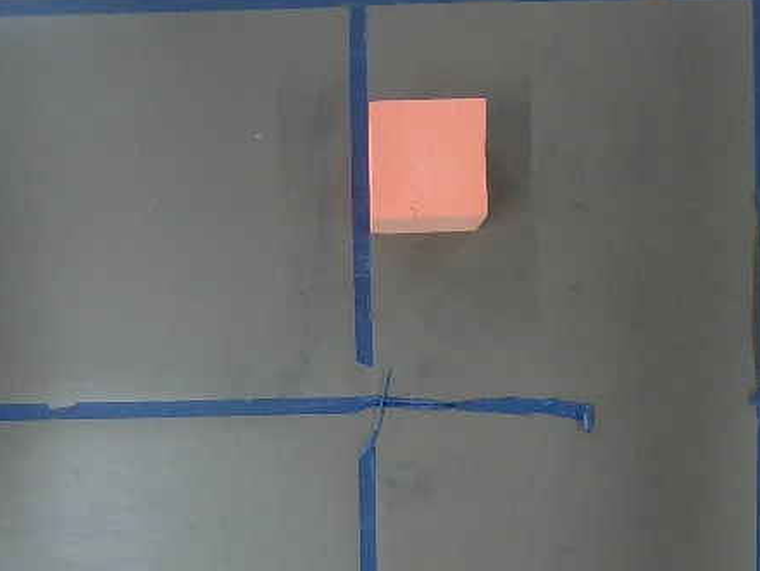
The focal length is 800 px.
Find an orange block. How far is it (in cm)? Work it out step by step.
Location: (426, 145)
Edges: (371, 166), (485, 164)
Size in pixels = √((485 − 371)² + (166 − 164)²) = 114 px
Actual size ≈ 5.9 cm
Distance = focal length × actual size ÷ size in pixels = 800 × 5.9 ÷ 114 = 41.4 cm
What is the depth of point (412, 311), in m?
0.48
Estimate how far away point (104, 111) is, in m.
0.47
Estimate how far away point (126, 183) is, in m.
0.47
